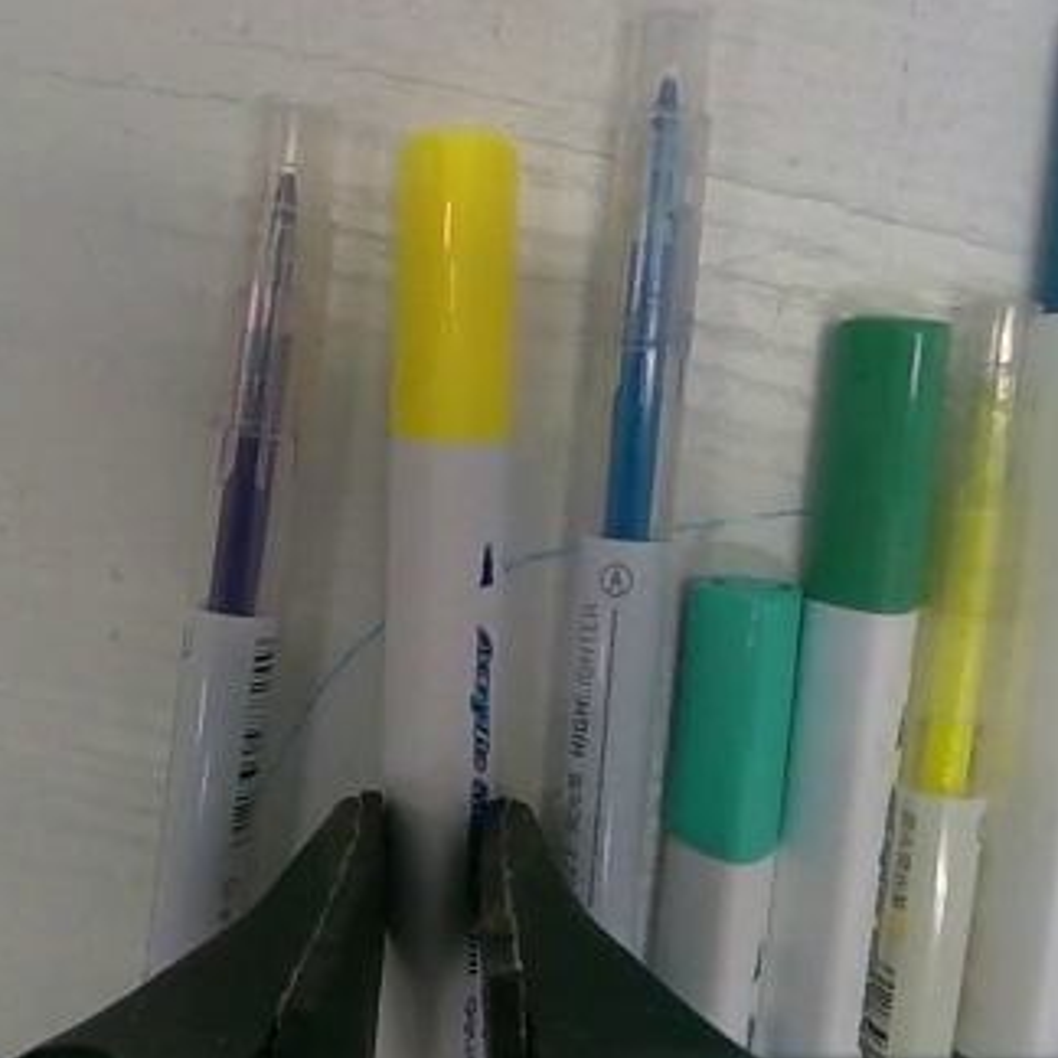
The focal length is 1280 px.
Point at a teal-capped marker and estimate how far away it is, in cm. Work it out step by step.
Pixel: (733, 720)
Endpoints: (668, 802), (782, 813)
Size in the image = √((782 - 668)² + (813 - 802)²) = 115 px
True size ≈ 1.3 cm
Distance = focal length · true size / size in the image = 1280 · 1.3 / 115 = 14.5 cm
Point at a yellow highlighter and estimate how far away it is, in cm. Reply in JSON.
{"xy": [942, 795], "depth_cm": 14.3}
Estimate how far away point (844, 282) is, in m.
0.135
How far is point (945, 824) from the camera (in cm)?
14.5
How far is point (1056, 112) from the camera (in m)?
0.132
